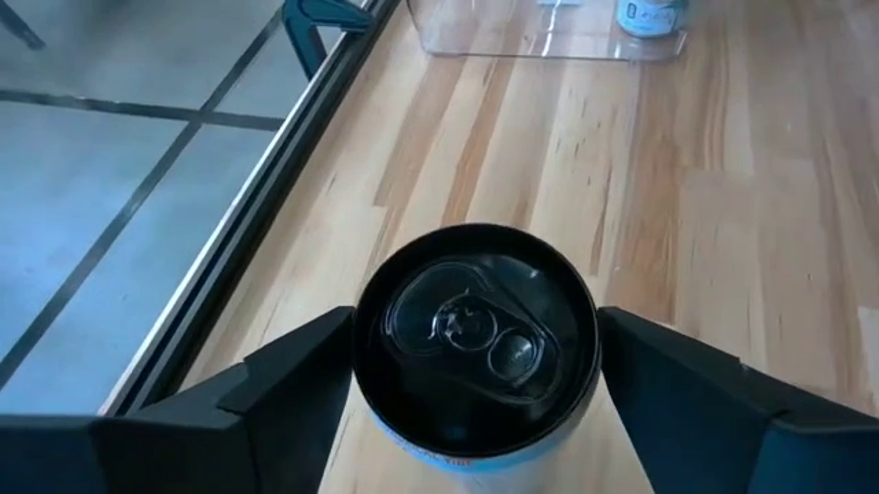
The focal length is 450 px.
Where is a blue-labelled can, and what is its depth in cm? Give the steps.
Position in the image: (477, 349)
Edge pixels: (365, 287), (584, 410)
Size in pixels = sqrt((584 - 365)^2 + (410 - 287)^2) = 251 px
Real size ≈ 5.5 cm
Depth = focal length * real size / size in pixels = 450 * 5.5 / 251 = 9.9 cm
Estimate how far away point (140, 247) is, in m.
1.65
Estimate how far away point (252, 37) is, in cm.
236.0
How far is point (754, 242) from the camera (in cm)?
26.5
